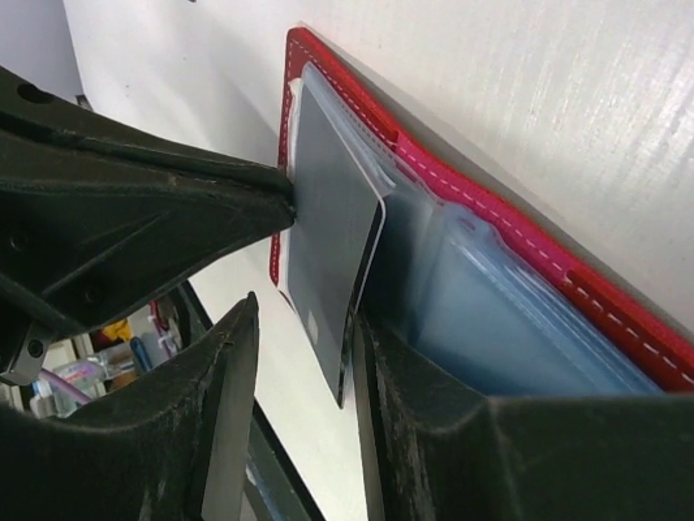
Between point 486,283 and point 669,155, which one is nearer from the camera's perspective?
point 669,155

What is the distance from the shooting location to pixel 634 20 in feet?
0.23

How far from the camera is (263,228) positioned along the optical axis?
0.528 feet

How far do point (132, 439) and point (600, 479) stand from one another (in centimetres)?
4.3

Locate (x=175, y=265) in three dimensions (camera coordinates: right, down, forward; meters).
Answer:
(-0.057, 0.001, 0.167)

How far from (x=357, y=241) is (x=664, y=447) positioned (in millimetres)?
97

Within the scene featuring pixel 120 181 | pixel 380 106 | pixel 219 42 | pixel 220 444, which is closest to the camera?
pixel 220 444

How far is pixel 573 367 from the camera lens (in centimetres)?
8.6

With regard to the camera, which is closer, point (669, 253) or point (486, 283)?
point (669, 253)

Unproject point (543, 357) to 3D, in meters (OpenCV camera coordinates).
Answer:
(0.034, 0.017, 0.091)

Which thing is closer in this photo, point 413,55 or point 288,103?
point 413,55

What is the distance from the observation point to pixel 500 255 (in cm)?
9.2

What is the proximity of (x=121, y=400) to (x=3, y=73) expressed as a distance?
11.6 cm

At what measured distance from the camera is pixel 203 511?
0.08m

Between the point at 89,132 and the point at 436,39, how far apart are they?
10.1cm

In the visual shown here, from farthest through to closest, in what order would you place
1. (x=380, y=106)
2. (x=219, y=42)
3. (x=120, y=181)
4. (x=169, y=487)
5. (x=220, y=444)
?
(x=219, y=42) → (x=120, y=181) → (x=380, y=106) → (x=220, y=444) → (x=169, y=487)

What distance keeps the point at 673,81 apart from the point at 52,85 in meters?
0.69

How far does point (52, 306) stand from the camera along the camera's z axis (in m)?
0.15

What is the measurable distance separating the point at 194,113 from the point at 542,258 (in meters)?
0.20

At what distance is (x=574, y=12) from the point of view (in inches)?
2.94

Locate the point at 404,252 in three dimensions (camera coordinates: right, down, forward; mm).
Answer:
(13, -2, 117)

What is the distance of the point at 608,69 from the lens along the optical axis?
7.3cm

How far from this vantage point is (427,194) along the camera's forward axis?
105 millimetres
